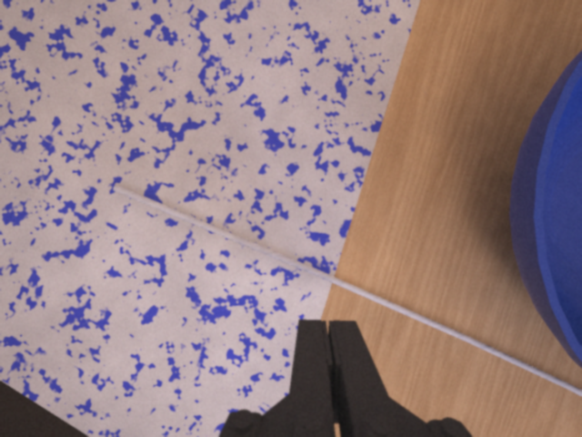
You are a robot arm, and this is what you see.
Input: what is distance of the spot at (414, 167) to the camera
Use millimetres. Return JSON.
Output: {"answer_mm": 139}
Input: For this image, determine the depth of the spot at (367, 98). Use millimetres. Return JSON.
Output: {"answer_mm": 138}
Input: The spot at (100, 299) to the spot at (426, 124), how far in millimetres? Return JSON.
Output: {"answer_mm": 183}
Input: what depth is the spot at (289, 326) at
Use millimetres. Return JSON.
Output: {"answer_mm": 140}
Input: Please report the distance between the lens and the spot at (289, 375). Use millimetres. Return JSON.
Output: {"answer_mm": 140}
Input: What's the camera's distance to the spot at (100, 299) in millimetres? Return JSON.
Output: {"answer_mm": 136}
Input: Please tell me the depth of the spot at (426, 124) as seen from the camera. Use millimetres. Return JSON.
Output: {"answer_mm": 139}
